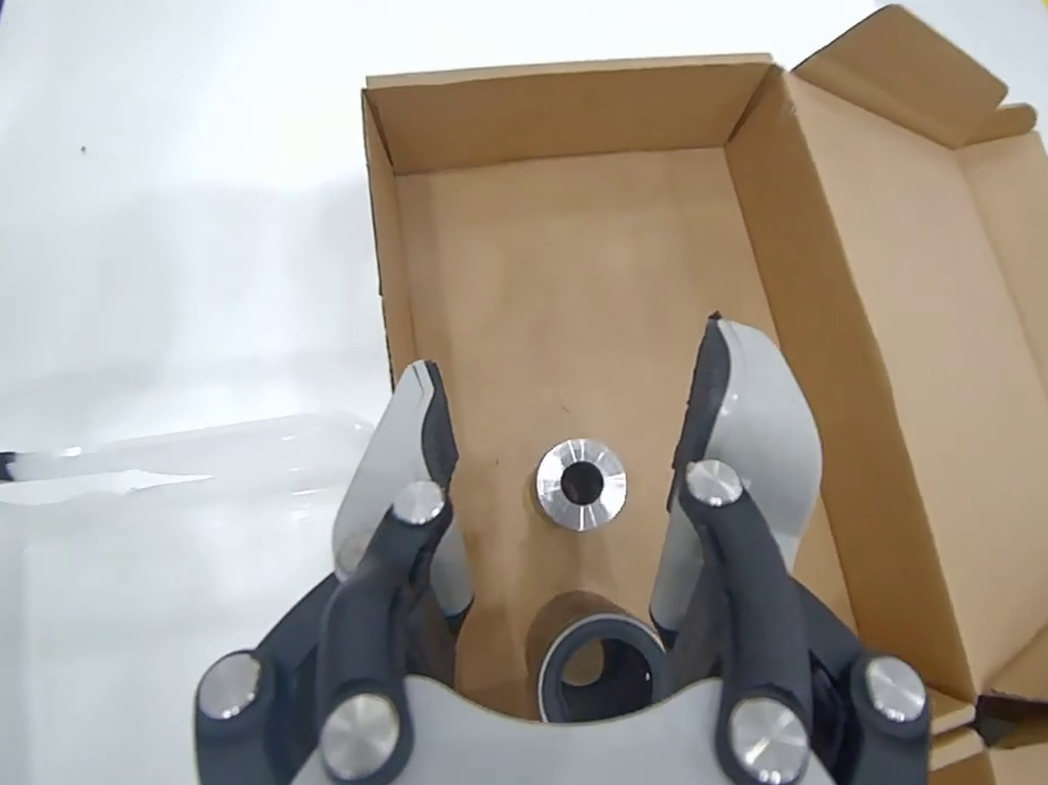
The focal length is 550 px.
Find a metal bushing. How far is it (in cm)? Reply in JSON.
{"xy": [579, 474], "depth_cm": 26.8}
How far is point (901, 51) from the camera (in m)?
0.28
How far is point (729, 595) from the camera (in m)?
0.07
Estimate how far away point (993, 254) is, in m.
0.36
